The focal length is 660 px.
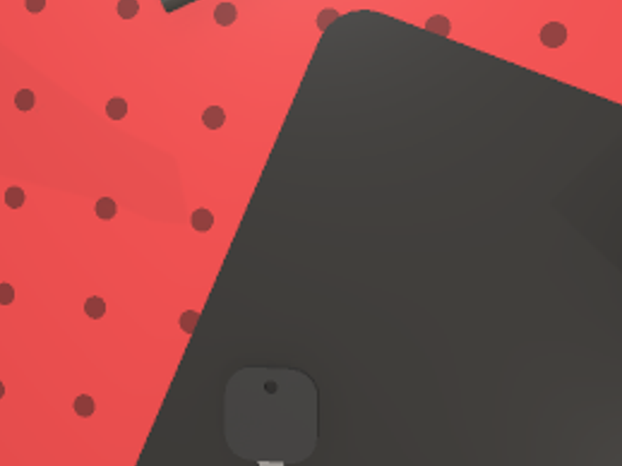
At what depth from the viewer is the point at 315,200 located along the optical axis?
19.4cm

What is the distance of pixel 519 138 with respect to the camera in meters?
0.188

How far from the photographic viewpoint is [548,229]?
18.8 centimetres

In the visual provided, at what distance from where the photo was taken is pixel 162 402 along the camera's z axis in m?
0.201

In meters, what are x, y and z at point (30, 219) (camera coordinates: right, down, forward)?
(-0.089, -0.004, 0.204)

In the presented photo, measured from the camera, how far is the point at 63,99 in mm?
203

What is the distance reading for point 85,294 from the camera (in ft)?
0.665

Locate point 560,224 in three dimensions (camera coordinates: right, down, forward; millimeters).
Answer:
(68, -2, 187)

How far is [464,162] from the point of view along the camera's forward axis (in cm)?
19.0

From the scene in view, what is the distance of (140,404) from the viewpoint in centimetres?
20.1
